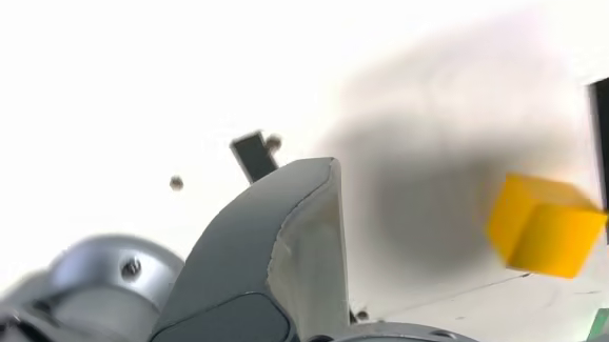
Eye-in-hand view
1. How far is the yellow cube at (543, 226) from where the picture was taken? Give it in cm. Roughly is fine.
21 cm
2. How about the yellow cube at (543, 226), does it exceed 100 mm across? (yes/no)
No
